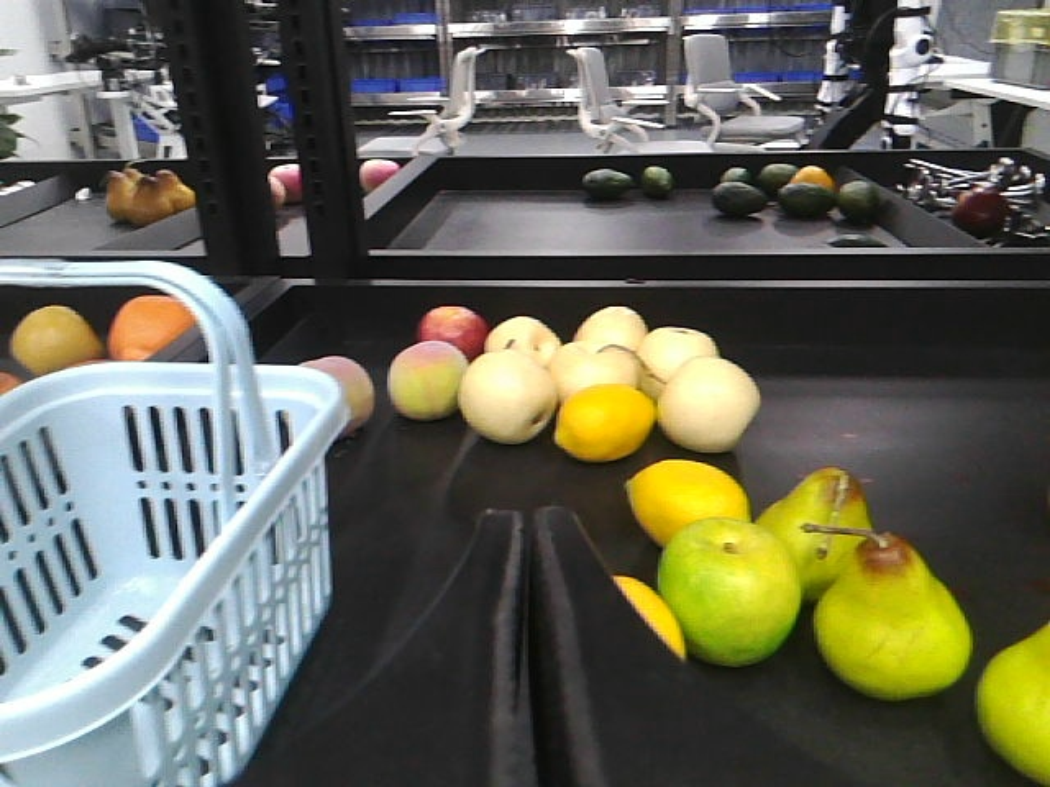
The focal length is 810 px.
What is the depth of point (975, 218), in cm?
122.4
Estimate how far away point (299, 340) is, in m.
0.919
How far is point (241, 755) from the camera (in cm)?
39.8
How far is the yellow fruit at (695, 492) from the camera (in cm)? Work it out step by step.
Real span ~ 7.3 cm
Endpoints: (633, 511), (736, 481)
Span in pixels = sqrt((736 - 633)**2 + (511 - 481)**2) = 107 px
Distance = focal length * real span / span in pixels = 810 * 7.3 / 107 = 55.3 cm
